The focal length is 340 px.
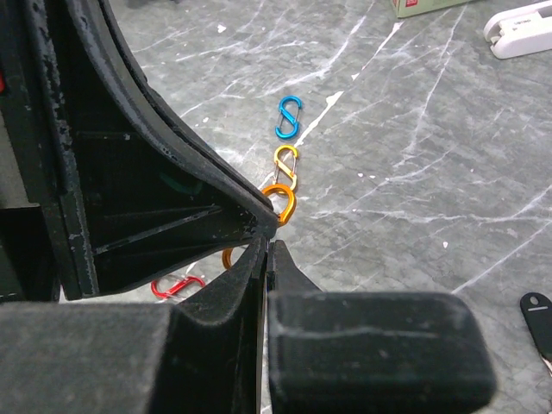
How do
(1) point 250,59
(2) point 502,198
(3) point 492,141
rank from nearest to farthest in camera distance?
(2) point 502,198 → (3) point 492,141 → (1) point 250,59

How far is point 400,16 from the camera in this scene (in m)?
0.378

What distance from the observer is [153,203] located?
0.120 meters

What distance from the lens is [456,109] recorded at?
1.068 feet

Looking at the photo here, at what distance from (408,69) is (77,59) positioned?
13.54 inches

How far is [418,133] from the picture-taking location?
32.1 centimetres

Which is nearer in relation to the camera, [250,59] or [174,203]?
[174,203]

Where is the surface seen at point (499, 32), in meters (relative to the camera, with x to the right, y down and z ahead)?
(0.213, -0.169, 0.328)

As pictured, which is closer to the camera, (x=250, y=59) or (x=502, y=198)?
(x=502, y=198)

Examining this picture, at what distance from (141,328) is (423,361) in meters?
0.026

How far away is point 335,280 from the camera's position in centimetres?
27.9

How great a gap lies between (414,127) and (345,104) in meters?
0.071

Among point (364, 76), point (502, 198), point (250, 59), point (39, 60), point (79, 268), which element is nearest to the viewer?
point (39, 60)

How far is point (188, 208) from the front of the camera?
130 millimetres

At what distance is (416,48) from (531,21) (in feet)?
0.336

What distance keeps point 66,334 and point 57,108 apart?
0.064m

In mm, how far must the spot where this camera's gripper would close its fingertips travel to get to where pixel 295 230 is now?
152

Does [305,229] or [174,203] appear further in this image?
[305,229]

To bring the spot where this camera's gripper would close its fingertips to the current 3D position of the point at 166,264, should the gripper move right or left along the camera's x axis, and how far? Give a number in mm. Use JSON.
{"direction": "left", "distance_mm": 43}

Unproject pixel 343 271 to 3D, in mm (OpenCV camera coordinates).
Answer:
(51, 55, 281)

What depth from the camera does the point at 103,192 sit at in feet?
0.353

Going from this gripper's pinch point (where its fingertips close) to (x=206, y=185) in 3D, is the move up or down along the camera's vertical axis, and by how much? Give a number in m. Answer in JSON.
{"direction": "up", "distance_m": 0.024}

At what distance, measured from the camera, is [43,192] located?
0.263 feet

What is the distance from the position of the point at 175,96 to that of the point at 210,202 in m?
0.292

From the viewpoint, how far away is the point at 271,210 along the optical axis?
0.523 feet

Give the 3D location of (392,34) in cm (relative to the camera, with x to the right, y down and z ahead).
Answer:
(12.1, -18.8, 37.3)

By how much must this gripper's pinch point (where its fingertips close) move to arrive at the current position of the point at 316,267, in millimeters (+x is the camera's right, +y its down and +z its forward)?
(31, 36, 136)
